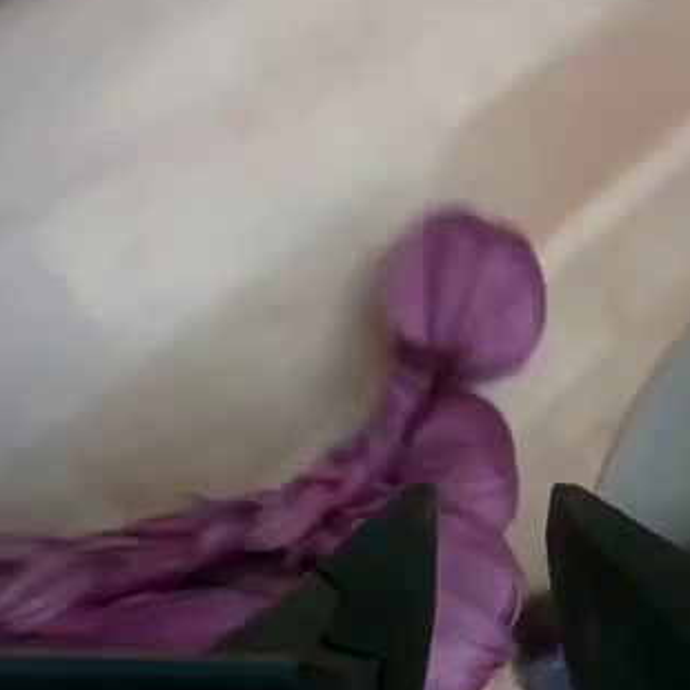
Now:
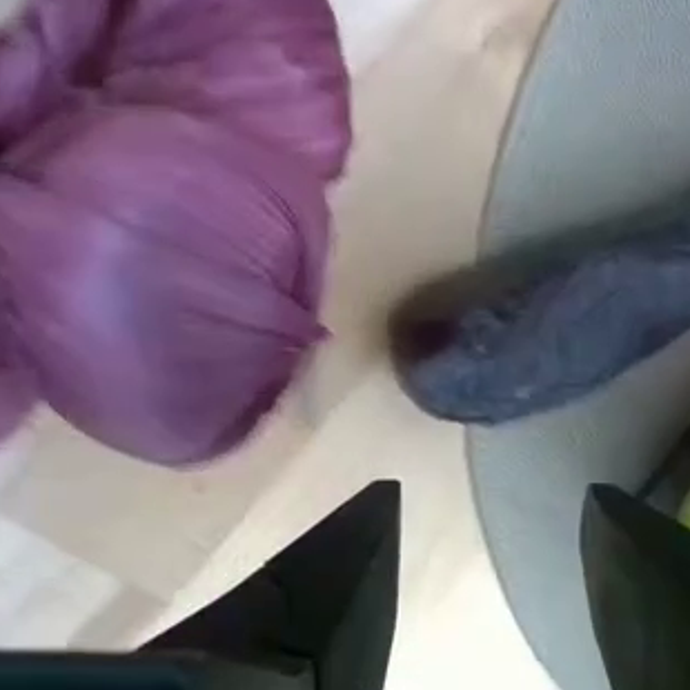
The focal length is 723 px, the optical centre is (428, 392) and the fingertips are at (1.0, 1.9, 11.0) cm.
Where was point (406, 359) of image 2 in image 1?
[519, 661]
